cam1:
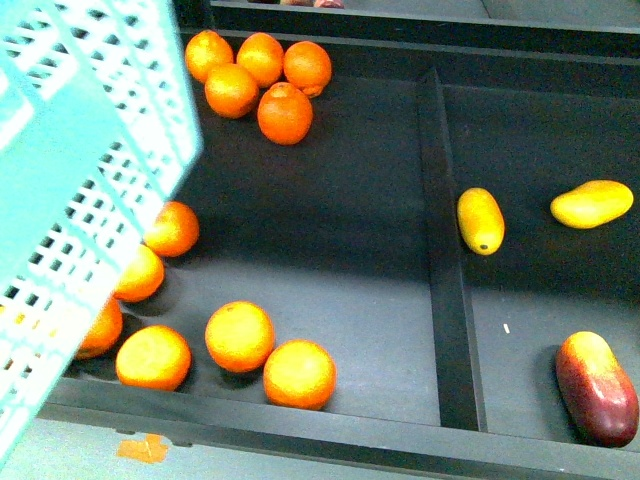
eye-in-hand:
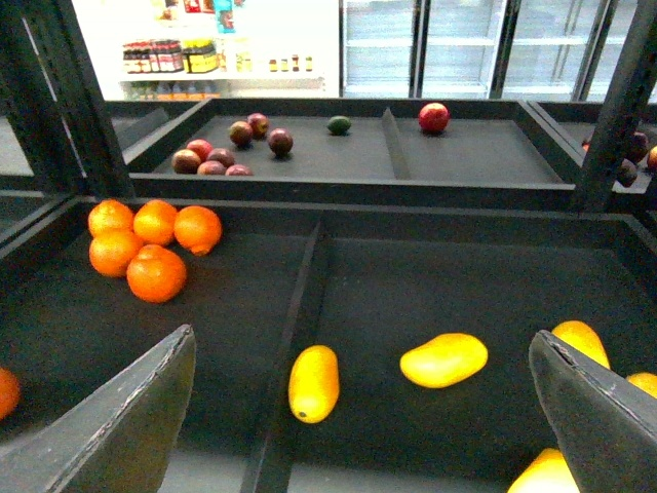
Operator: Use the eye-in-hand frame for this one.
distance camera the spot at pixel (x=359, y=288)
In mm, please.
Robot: 764
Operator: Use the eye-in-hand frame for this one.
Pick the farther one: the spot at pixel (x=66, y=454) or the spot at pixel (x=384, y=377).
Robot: spot at pixel (x=384, y=377)
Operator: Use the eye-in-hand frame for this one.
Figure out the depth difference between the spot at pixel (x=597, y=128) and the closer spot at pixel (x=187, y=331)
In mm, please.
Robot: 654
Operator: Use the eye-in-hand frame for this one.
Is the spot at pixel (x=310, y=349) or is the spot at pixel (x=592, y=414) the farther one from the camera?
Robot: spot at pixel (x=310, y=349)
